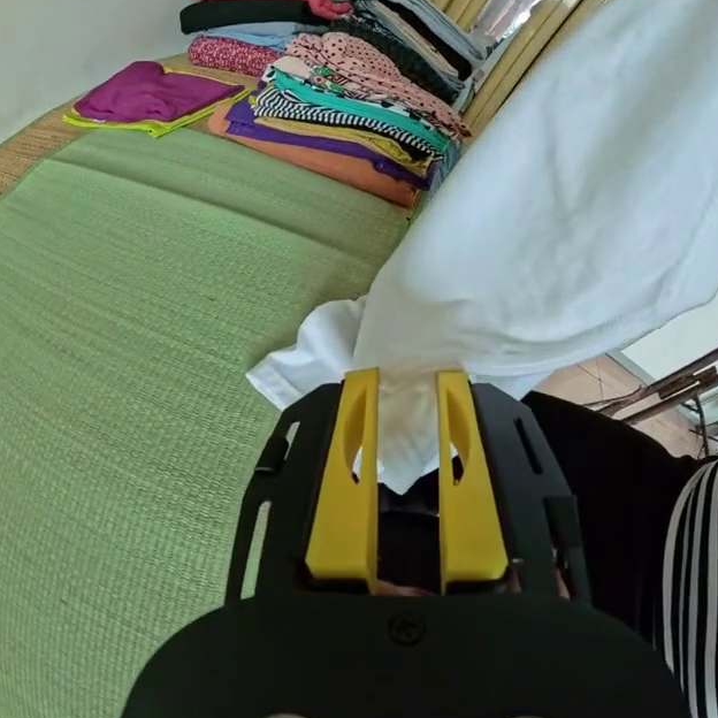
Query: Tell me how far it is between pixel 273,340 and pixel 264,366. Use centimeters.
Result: 4.1 centimetres
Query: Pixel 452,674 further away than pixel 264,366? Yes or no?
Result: no
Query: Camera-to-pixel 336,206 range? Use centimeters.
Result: 50.2 centimetres
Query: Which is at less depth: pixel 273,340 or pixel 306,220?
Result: pixel 273,340
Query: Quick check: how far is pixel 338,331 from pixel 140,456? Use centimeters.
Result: 22.9 centimetres
